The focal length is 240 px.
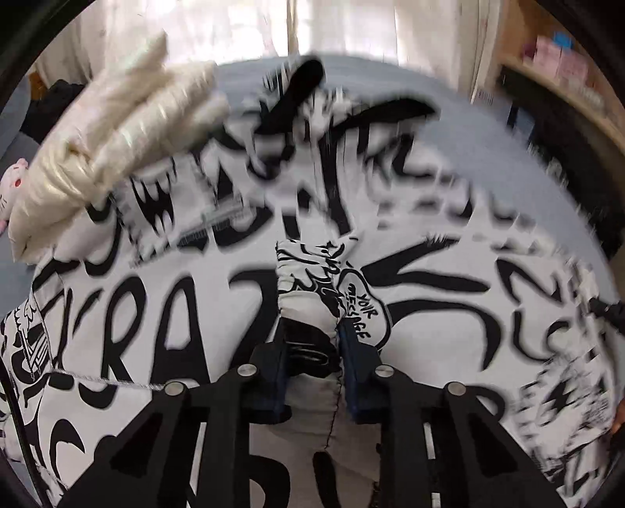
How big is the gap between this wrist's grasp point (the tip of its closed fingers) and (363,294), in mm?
50

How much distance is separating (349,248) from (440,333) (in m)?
0.09

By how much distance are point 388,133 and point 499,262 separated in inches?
6.77

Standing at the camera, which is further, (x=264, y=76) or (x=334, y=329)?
(x=264, y=76)

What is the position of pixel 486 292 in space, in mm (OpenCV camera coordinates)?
(149, 23, 163)

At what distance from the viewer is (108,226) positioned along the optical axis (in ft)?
0.49

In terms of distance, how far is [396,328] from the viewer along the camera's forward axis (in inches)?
5.90

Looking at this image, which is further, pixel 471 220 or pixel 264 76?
pixel 264 76

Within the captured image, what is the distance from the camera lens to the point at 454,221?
0.20m

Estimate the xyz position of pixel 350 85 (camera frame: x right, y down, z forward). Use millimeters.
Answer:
(86, -388, 410)

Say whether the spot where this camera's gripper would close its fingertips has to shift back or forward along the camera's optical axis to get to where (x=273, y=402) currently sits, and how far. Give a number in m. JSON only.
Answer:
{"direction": "back", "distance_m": 0.060}

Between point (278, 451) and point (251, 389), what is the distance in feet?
0.22

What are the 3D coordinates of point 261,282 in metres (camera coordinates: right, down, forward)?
(-0.035, 0.012, 0.164)

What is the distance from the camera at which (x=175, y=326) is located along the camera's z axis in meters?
0.14

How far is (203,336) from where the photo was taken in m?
0.14

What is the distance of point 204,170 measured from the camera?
0.19m

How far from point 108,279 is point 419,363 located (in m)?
0.25

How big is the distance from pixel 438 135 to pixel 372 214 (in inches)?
9.72

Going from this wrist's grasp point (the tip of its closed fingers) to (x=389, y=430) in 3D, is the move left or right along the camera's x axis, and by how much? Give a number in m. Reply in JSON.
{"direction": "right", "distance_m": 0.023}

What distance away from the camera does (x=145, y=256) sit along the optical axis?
0.17 m

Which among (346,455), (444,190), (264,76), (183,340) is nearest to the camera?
(346,455)

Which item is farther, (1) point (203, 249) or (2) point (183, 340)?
(1) point (203, 249)

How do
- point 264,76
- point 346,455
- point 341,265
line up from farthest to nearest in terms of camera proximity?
point 264,76, point 341,265, point 346,455

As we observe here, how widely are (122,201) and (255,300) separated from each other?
0.463ft

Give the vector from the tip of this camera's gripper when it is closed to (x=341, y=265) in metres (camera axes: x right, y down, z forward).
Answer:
(0.023, -0.034, 0.043)

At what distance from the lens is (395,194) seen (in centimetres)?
21.6

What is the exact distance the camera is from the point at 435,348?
0.14 metres
